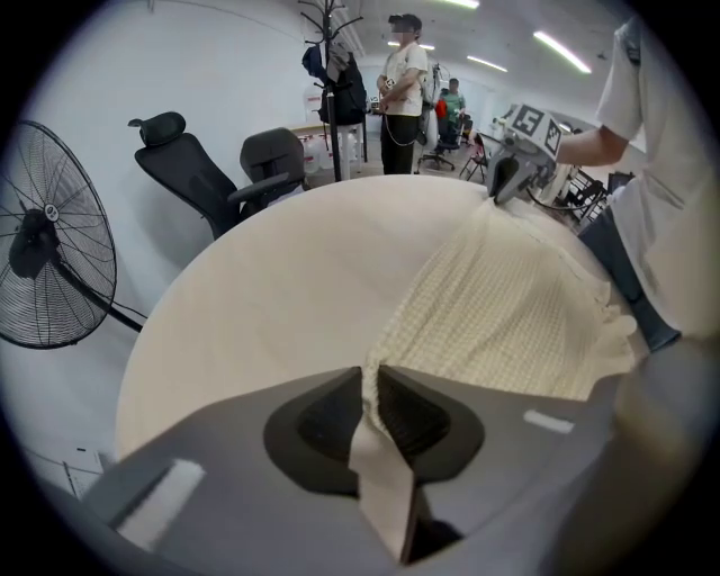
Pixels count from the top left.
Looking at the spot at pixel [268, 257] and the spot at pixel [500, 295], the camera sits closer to the spot at pixel [500, 295].
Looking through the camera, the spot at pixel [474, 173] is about 2221 millimetres away.
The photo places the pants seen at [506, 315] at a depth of 130 millimetres.
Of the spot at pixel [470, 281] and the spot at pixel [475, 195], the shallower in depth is the spot at pixel [470, 281].
